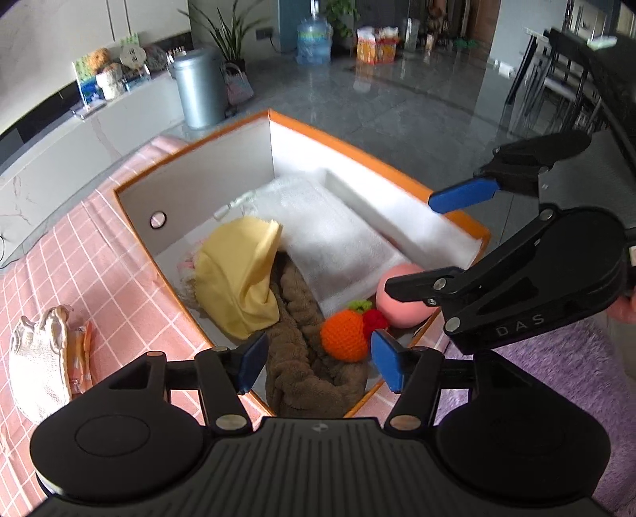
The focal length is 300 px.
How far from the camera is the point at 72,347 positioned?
217 millimetres

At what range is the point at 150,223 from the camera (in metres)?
0.287

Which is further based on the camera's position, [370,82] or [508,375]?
[370,82]

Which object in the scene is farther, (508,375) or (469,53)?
(469,53)

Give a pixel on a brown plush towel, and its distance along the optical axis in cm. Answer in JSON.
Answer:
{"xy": [306, 365], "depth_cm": 21.8}

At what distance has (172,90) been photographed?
1.192 meters

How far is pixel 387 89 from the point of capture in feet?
5.537

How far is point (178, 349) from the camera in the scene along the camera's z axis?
0.254 meters

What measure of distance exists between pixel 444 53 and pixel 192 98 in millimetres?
3297

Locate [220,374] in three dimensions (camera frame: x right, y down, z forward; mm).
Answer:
(-29, 31, 81)

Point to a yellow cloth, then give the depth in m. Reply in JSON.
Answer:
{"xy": [238, 278], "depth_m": 0.229}

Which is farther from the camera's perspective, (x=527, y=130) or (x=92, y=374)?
(x=527, y=130)

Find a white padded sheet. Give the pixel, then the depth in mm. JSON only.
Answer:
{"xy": [326, 238], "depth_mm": 272}

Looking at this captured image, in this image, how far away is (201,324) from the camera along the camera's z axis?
0.265m

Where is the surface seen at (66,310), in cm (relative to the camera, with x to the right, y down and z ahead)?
(-28.0, 4.8, 23.9)

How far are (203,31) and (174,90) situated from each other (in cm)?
52.8

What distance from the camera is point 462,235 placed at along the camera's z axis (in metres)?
0.241

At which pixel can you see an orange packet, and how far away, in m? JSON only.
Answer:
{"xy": [81, 358], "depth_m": 0.220}

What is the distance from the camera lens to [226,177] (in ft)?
1.100

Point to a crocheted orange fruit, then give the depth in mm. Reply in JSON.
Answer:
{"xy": [343, 336], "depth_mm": 223}

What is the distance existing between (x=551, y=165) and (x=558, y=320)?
0.309 ft

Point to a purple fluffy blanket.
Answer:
(557,377)

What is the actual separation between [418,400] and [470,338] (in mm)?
50
